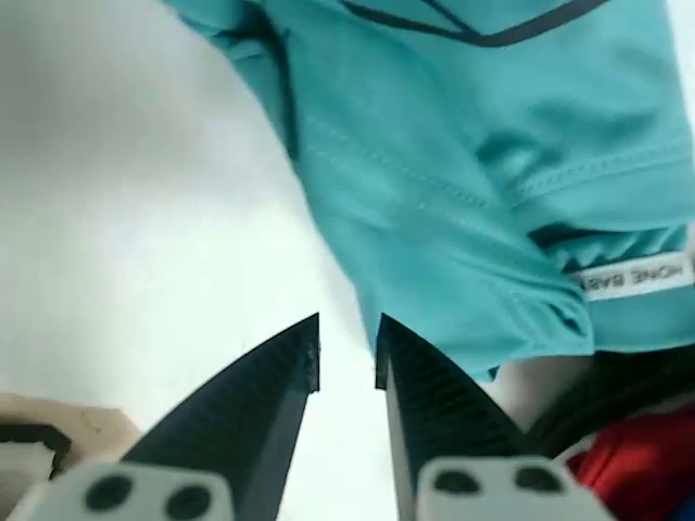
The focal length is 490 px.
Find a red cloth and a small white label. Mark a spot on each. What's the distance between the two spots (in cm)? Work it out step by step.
Red cloth: pixel (641, 457), depth ≈ 14.6 cm
Small white label: pixel (635, 277), depth ≈ 14.6 cm
Difference in the image plane ≈ 5.4 cm
Depth difference = 14.6 − 14.6 = 0.0 cm
Total distance = √(difference in the image plane² + depth difference²) = √(5.4² + 0.0²) = 5.4 cm
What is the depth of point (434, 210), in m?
0.15
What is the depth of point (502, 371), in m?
0.20
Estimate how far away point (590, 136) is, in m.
0.14
